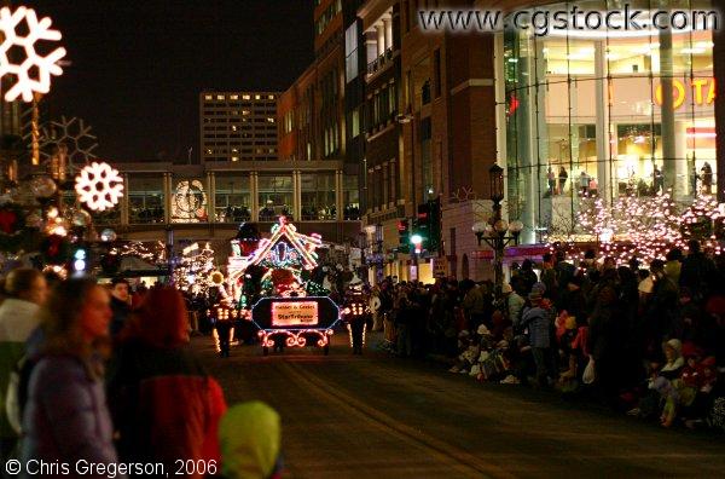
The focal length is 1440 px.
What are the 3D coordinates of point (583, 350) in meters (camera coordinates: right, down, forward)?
(3.42, 1.72, 22.28)

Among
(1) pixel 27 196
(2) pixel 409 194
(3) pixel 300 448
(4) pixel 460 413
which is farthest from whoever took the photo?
(2) pixel 409 194

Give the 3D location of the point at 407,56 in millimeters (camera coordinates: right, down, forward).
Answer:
(2107, -8512, 66750)

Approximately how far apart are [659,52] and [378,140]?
98.2ft

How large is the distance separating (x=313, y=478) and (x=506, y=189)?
41.1m

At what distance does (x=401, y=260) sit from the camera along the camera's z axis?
73.2 m

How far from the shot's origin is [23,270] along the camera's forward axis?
9.73m

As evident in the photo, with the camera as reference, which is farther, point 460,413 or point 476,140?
point 476,140

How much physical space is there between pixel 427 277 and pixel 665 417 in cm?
4837

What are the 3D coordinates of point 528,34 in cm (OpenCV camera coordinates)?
(597, -736, 5159)

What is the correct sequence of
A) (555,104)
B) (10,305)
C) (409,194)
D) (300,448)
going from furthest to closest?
(409,194) > (555,104) > (300,448) > (10,305)

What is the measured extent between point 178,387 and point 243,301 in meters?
29.5

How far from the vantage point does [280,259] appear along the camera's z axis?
37781 mm

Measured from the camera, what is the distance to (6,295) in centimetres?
981

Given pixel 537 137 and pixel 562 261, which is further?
pixel 537 137

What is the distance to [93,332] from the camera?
6.48 metres

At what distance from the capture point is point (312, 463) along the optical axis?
46.6 ft

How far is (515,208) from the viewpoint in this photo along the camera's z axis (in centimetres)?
5256

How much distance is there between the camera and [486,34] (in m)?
55.5

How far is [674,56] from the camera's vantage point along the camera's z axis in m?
48.9

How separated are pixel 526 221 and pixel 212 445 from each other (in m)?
44.8

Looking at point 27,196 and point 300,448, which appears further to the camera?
point 27,196

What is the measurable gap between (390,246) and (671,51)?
28.3 meters
